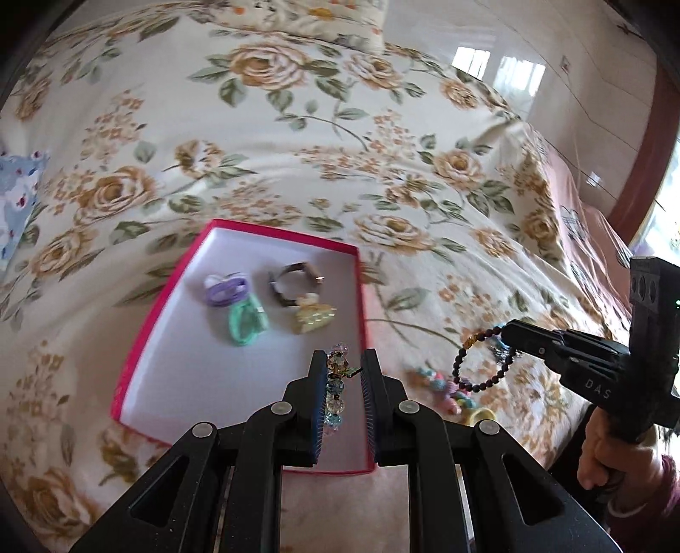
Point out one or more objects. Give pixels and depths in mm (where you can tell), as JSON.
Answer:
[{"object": "dark band", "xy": [293, 285]}, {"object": "colourful bead bracelet", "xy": [442, 385]}, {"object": "clear crystal bead bracelet", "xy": [336, 385]}, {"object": "purple ring", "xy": [223, 289]}, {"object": "green ring", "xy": [247, 323]}, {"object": "yellow charm", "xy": [313, 319], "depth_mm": 263}]

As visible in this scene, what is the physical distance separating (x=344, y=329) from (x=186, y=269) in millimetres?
199

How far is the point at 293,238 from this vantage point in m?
0.35

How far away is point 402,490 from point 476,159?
821 mm

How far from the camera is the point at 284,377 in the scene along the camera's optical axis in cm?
23.0

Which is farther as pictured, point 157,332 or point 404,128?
point 404,128

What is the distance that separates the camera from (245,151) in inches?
17.74

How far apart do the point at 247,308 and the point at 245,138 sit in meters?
0.38

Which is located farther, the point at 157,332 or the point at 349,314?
the point at 349,314

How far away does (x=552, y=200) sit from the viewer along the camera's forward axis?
612mm

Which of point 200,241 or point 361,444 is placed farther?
point 200,241

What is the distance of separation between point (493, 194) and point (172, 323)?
0.84 metres

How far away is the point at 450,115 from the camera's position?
585mm

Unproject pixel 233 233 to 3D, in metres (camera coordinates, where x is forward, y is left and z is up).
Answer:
(0.339, 0.156, 0.081)

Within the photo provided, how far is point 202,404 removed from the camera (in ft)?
0.61

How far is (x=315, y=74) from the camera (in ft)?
1.38

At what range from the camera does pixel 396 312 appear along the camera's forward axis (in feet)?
1.06

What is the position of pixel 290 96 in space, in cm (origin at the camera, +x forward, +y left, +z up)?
(42.9, 11.3, 40.7)
